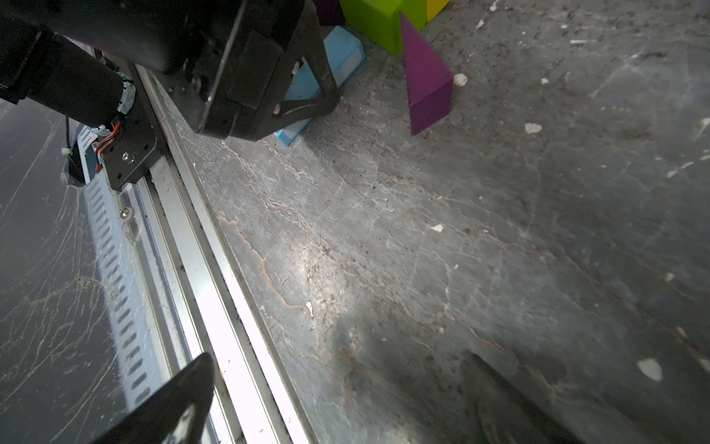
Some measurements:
Question: According to the camera on the gripper, do we move up or down to point at the green brick @ (371,16)?
Answer: up

Question: In gripper-forward terms, how far away is the green brick @ (371,16) from the tips (metres)?
Answer: 0.142

Question: The green brick @ (371,16) right of the gripper?
Answer: yes

